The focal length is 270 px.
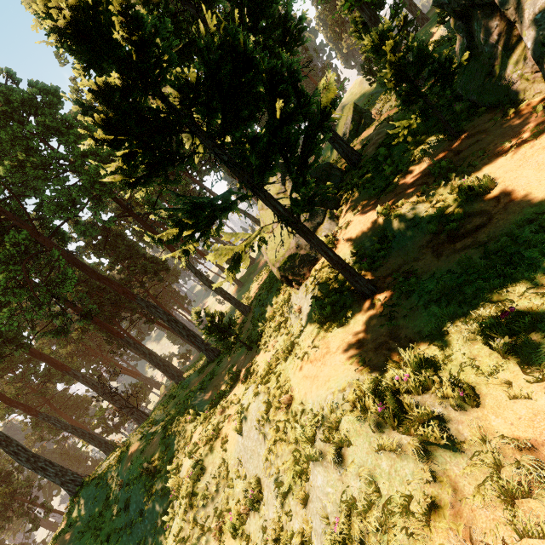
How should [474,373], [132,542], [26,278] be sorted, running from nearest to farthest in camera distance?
[474,373]
[132,542]
[26,278]

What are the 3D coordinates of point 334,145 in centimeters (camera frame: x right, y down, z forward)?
(264, -545, 1166)

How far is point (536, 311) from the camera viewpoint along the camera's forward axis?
11.6 feet

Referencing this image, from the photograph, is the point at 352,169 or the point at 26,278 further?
the point at 26,278

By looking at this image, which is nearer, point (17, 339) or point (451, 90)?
point (451, 90)

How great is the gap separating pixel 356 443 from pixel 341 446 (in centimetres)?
24

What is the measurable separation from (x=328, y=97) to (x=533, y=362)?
4.20 m

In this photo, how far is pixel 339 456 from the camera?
3643mm

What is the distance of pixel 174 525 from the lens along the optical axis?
8703 millimetres

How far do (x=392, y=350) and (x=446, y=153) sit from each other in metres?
6.00

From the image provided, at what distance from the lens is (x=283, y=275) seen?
35.6ft

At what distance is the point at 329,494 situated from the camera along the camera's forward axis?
11.5 ft

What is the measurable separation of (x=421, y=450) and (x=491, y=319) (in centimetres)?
189

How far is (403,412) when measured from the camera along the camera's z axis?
3551 millimetres

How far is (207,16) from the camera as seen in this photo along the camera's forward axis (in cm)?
491

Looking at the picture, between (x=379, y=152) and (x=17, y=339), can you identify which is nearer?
(x=379, y=152)

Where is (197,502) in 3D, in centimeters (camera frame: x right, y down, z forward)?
(-238, 727, 860)

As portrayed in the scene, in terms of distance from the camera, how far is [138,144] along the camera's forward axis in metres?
4.64

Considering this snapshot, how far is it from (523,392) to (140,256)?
39531 mm

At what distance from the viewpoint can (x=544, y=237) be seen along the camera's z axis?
4129mm

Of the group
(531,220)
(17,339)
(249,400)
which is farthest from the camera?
(17,339)

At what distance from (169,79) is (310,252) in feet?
20.4

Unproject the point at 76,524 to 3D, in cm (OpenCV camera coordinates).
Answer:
(-1032, 1327, 1432)
